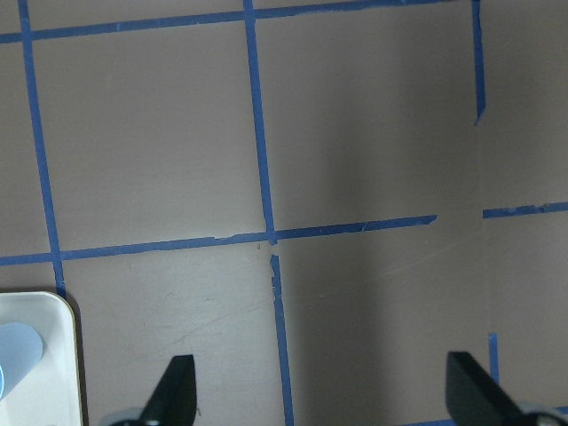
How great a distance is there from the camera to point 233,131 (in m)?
0.45

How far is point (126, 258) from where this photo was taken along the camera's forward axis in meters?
0.46

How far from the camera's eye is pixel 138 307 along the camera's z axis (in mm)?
464

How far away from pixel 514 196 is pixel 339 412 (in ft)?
1.04

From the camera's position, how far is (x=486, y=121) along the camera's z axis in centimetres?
45.4

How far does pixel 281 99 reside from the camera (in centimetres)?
44.8

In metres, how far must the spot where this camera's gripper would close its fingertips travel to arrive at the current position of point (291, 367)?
0.33

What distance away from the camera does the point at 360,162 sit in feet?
1.49

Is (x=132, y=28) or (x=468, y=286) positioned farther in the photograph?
(x=468, y=286)

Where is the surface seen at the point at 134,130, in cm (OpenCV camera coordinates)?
(-16.6, -9.2, 44.8)

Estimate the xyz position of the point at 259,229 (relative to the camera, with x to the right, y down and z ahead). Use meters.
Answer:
(-0.030, 0.016, 0.459)

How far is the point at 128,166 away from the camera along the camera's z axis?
45.1 centimetres

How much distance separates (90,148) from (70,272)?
140 millimetres

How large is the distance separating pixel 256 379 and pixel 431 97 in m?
0.37

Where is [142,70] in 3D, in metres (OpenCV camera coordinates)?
(-0.155, -0.155, 0.444)

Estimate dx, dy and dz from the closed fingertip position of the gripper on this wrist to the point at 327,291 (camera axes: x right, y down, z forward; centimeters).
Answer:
(3.4, 3.0, 30.6)

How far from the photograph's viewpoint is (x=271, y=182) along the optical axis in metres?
0.46

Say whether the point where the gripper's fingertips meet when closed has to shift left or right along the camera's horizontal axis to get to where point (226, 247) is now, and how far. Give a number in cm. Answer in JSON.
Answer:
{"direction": "left", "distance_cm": 7.9}

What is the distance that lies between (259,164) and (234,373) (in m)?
0.24

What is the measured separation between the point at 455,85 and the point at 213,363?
1.350ft

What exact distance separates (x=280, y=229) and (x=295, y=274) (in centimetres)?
5.4

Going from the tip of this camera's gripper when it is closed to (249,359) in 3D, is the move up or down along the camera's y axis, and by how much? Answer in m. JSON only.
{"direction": "down", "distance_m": 0.109}

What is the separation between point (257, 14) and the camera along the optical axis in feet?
1.45
